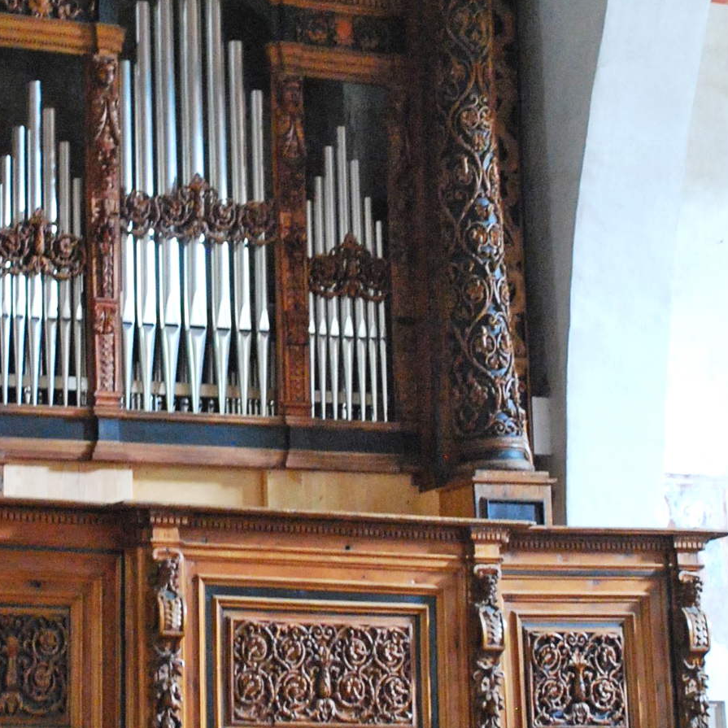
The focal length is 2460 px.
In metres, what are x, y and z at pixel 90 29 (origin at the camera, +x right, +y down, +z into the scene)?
(-1.06, -1.30, 9.53)

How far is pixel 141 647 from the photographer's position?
26.8ft

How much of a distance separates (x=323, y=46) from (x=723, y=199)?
2.26 metres

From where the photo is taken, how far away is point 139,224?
9461 mm

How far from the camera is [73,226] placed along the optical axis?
30.7 feet

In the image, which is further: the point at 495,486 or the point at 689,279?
the point at 689,279

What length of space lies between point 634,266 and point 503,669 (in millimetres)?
1965

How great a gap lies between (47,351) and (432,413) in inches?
61.6

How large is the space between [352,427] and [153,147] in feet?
4.41

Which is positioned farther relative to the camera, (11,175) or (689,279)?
(689,279)

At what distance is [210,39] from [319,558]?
7.79ft

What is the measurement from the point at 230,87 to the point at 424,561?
7.29ft

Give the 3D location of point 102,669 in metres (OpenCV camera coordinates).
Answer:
(-0.87, 1.01, 8.18)

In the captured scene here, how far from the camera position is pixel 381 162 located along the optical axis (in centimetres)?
1003

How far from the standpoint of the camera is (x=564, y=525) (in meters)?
9.58

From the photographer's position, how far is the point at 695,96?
10998mm

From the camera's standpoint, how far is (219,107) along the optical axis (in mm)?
9732

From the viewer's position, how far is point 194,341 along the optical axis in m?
9.51

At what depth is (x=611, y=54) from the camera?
982 cm

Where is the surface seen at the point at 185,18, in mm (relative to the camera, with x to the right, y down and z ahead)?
(-708, -1377, 9749)
